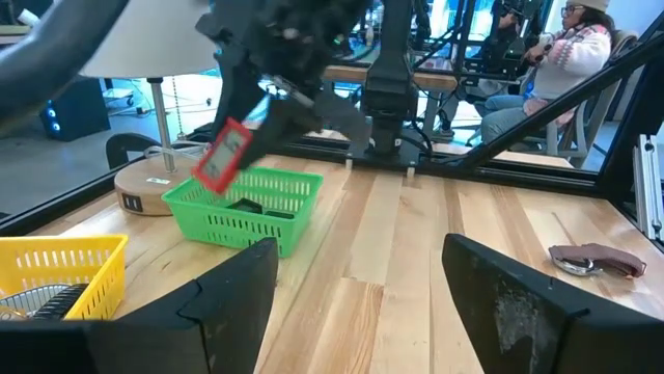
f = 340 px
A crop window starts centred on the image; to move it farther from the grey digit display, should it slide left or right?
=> Right
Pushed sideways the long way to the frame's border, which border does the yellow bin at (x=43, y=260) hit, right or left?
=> Right
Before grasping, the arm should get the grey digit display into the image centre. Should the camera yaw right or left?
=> Left
